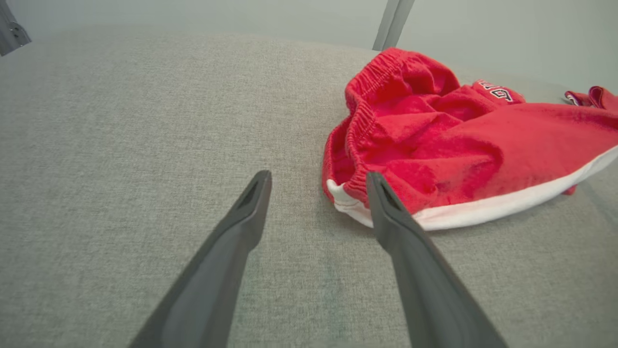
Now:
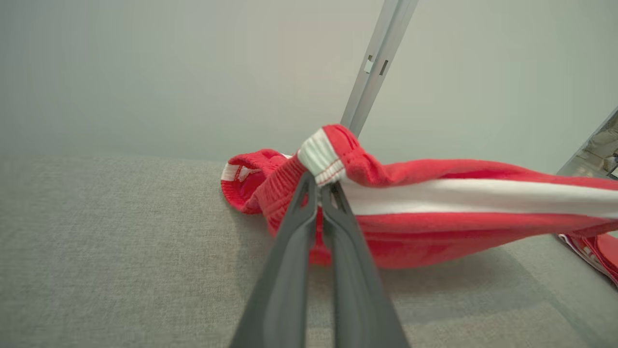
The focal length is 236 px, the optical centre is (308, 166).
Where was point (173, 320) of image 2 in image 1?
[263, 71]
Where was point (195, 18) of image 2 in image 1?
out of view
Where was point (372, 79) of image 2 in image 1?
out of view
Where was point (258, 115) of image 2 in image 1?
[303, 16]
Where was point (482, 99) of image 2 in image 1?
out of view
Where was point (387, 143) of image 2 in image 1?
[423, 43]
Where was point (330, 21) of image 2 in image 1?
out of view
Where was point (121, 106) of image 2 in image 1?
[197, 13]
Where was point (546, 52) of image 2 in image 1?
out of view
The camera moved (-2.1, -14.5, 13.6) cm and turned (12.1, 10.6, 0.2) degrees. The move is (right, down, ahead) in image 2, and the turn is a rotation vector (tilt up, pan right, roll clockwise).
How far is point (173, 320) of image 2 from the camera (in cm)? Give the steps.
Match in image 1: (263, 71)
Lens distortion: small
Corrected for the turn = (263, 71) rotated by (-12.1, -10.6, -0.2) degrees = (219, 122)
Shift in y = 122 − 320 = -198 px
Pixels from centre = 122 − 166 = -44 px
Depth = (focal length × move down − pixels from centre × move ahead) / shift = (236 × (-14.5) − (-44) × 13.6) / (-198) = (-3422 − (-598.4)) / (-198) = -2823.6 / (-198) = 14.3 cm
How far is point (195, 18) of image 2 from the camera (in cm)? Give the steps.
Match in image 1: out of view, so can't triangulate
Depth by eye ≈ 41.0 cm
